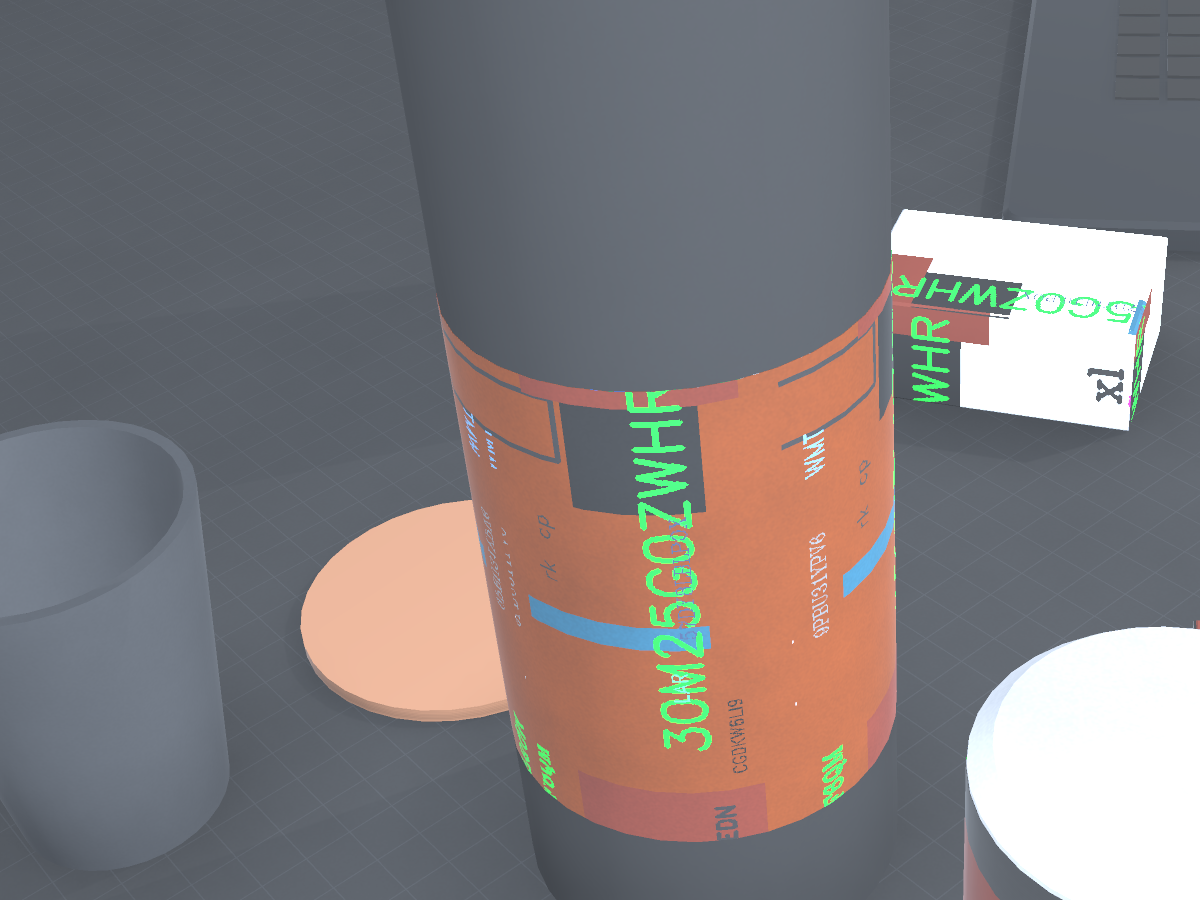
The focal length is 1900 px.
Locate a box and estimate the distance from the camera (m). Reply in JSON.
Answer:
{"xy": [1024, 316], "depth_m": 0.557}

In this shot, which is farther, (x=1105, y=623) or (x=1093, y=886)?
(x=1105, y=623)

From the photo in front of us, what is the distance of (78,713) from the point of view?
0.42 metres

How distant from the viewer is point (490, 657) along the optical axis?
19.93 inches

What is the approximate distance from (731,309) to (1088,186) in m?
0.38

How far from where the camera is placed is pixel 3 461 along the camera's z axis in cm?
46.2

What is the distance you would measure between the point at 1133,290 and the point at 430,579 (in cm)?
22.4

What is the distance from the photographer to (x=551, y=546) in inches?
14.26

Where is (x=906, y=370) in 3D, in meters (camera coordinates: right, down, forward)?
(0.094, -0.024, 0.583)

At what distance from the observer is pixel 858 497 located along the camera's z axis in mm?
366

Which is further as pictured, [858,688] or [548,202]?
[858,688]

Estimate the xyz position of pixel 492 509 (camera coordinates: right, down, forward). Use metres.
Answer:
(-0.021, 0.012, 0.373)

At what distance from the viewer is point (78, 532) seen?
47.5cm

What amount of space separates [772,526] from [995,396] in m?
0.24

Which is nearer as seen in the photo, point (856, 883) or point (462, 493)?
point (856, 883)

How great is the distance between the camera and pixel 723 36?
11.62 inches

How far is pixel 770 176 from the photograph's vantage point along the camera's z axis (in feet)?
1.02

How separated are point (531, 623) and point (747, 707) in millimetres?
46
